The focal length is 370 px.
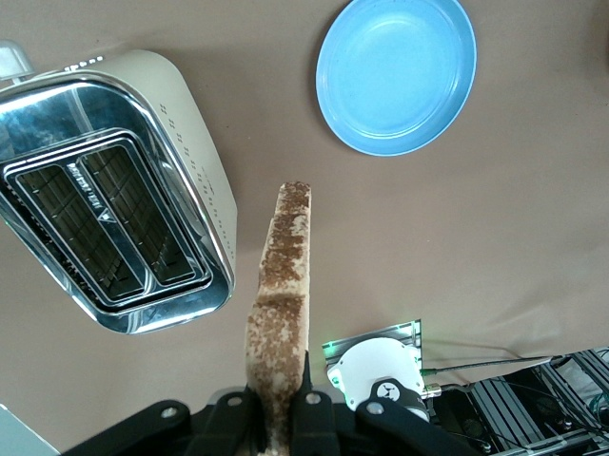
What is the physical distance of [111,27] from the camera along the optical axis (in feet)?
1.276

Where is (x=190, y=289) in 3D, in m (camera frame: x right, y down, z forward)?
(-0.115, 0.056, 0.361)

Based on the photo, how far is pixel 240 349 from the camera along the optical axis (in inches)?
26.52

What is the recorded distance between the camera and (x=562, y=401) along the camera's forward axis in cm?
145.4

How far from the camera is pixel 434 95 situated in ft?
1.552

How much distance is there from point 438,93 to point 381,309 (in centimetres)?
38.0

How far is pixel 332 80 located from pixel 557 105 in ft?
1.086

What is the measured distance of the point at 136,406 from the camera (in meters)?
0.714

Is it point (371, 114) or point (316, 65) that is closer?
point (316, 65)

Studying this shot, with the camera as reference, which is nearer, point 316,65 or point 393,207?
point 316,65

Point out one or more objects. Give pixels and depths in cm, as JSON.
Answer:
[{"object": "slice", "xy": [282, 304], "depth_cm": 13.1}]

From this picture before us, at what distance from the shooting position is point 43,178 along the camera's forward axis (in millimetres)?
299

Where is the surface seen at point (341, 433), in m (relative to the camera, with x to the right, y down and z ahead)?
(0.010, 0.059, 0.107)

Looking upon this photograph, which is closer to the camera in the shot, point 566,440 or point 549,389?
point 566,440

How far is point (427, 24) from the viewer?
429 mm

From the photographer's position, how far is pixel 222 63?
1.390 ft

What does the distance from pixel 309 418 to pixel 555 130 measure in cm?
60.1

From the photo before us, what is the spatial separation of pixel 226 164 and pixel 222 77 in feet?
0.357
